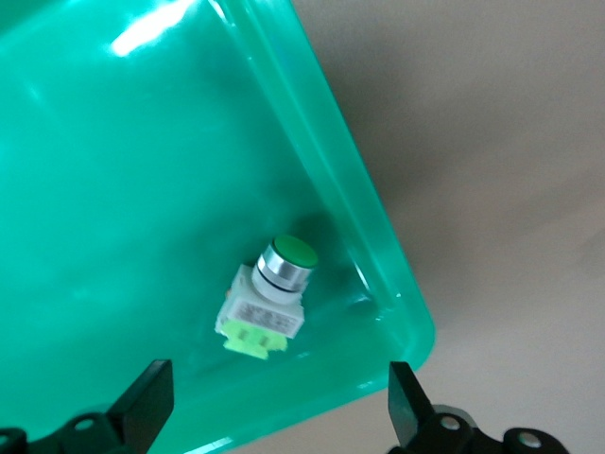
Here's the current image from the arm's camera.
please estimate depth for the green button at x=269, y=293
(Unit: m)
0.180
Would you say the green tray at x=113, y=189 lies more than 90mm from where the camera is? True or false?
True.
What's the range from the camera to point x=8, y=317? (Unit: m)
0.204
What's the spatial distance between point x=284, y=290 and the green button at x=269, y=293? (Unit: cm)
0.7
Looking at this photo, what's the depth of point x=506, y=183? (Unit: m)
0.193
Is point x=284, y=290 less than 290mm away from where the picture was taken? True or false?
True.
